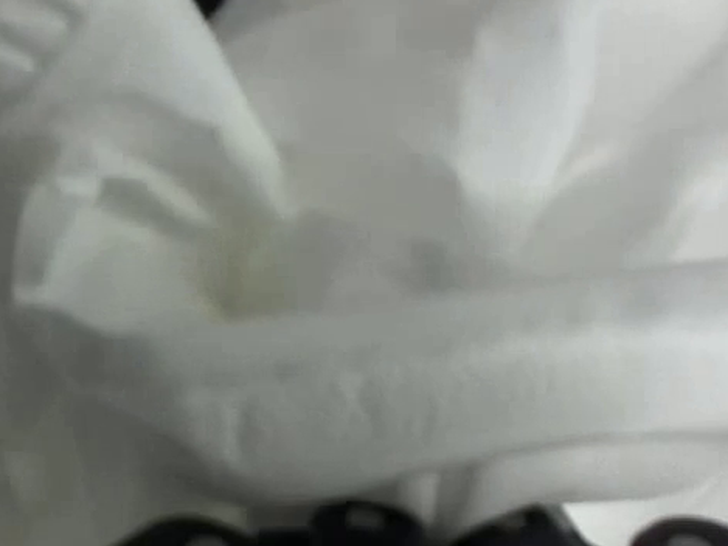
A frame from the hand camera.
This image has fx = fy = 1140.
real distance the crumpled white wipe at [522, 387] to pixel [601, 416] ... 0.01 m
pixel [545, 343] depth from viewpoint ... 0.13 m
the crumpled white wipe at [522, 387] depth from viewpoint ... 0.13 m
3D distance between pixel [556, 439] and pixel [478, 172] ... 0.03 m
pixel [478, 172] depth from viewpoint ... 0.14 m
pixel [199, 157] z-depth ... 0.15 m
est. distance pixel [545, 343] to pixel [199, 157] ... 0.05 m
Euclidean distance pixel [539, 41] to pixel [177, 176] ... 0.05 m
